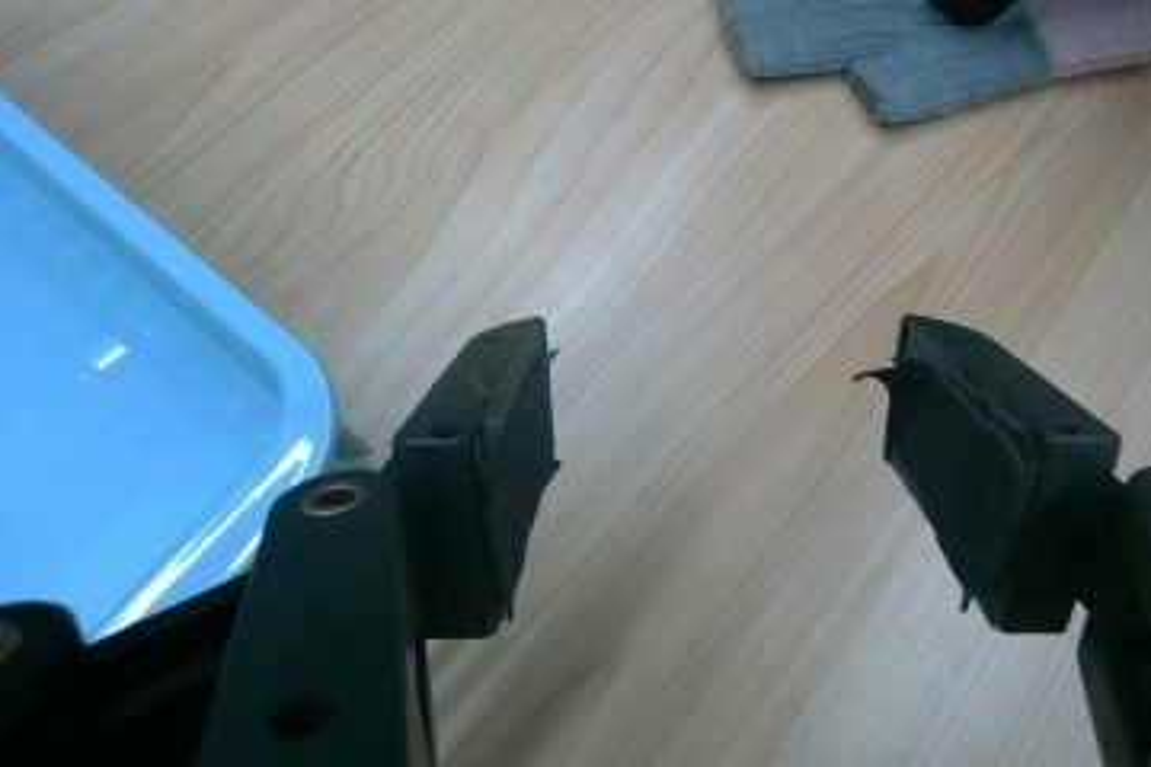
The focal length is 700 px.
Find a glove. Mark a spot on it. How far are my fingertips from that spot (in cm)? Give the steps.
Where the fingertips would meet: pixel (736, 396), depth ≈ 11.2 cm
Glove: pixel (909, 49), depth ≈ 23.7 cm
Forward = object depth - fingertip depth = 23.7 - 11.2 = 12.5 cm
Right of the fingertips ≈ 7.1 cm
Down from the fingertips ≈ -11.7 cm
Distance = √(forward² + right² + down²) = √(12.5² + 7.1² + (-11.7)²) = 18.5 cm
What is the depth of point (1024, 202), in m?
0.22
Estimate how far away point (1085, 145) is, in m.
0.23
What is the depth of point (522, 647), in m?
0.17
